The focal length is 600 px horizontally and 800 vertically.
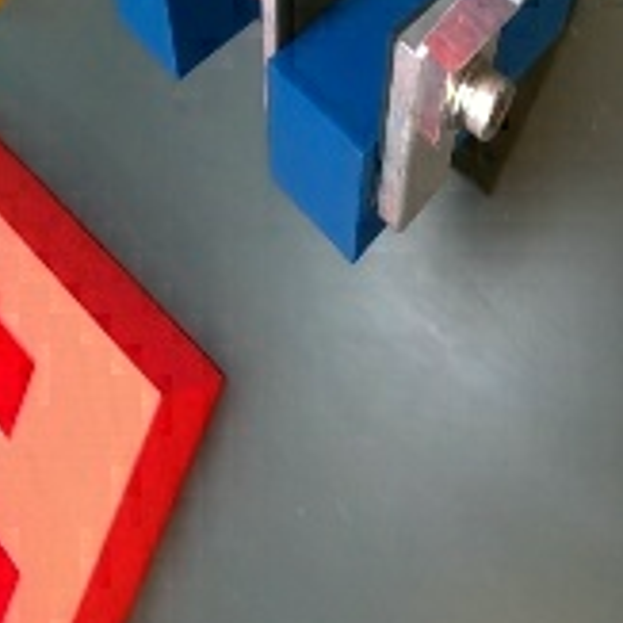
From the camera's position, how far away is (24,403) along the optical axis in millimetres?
278

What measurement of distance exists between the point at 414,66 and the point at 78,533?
22.3cm

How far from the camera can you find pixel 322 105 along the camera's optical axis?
5.52 inches

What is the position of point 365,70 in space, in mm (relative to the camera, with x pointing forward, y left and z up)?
(145, -13, 45)

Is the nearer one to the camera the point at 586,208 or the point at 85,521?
the point at 586,208

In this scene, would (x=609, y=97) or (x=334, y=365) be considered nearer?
(x=609, y=97)

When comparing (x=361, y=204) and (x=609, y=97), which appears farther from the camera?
(x=609, y=97)

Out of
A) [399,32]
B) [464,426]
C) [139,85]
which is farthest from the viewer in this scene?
[139,85]

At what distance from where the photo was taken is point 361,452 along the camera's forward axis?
271 millimetres

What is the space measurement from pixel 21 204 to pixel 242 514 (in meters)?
0.163

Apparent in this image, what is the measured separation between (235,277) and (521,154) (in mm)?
139

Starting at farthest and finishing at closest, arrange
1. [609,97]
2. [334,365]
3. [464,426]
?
1. [334,365]
2. [464,426]
3. [609,97]

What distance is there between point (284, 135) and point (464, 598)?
17.5cm

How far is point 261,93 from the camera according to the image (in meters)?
0.285

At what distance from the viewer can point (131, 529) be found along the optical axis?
28.0cm

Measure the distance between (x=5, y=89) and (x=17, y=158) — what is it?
0.034 meters

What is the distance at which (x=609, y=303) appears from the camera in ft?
0.753

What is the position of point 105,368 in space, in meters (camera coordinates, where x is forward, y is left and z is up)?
(0.258, 0.088, -0.018)

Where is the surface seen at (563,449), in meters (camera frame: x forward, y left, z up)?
(0.238, -0.099, -0.040)

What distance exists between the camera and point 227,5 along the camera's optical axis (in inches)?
7.34

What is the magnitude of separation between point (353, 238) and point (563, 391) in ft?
0.425

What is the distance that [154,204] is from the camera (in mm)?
311

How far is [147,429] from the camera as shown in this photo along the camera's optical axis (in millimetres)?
251
